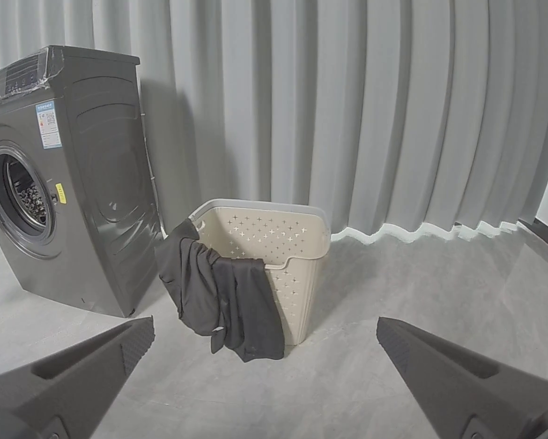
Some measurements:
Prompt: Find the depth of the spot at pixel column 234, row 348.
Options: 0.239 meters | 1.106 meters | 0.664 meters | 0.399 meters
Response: 0.664 meters

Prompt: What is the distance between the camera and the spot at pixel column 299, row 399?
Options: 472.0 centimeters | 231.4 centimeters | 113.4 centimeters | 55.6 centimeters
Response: 55.6 centimeters

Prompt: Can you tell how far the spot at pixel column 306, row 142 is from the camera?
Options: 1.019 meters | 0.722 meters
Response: 1.019 meters

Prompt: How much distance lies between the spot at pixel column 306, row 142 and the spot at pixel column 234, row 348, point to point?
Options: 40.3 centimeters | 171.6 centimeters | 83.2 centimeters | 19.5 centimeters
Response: 83.2 centimeters

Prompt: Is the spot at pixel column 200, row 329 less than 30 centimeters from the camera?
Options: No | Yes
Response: No

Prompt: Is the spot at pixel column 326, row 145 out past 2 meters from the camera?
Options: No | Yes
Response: No

